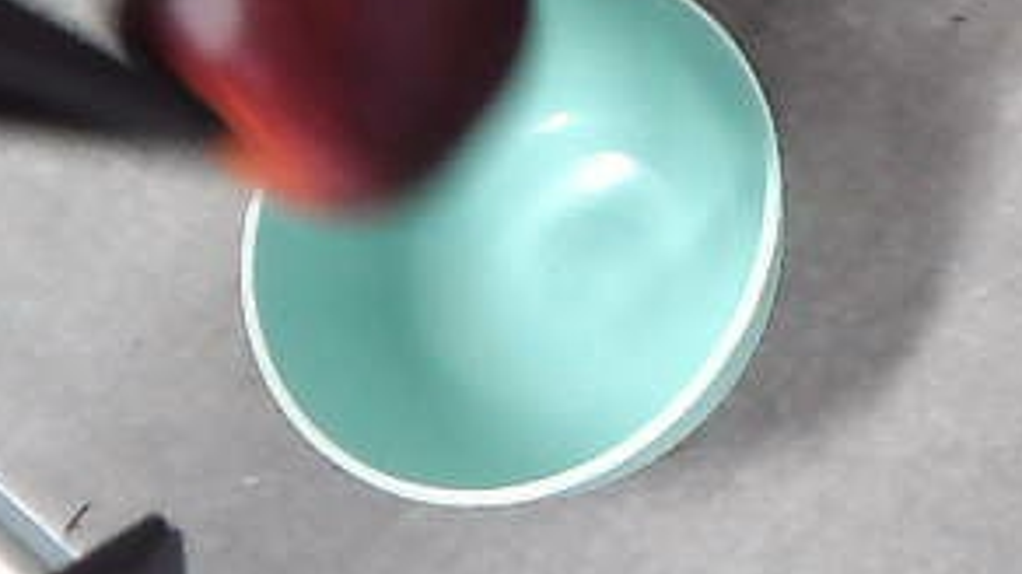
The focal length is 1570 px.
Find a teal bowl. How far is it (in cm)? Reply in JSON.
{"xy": [512, 337], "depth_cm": 36.9}
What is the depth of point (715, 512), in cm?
34.7
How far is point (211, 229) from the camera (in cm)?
41.9
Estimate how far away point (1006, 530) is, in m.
0.325
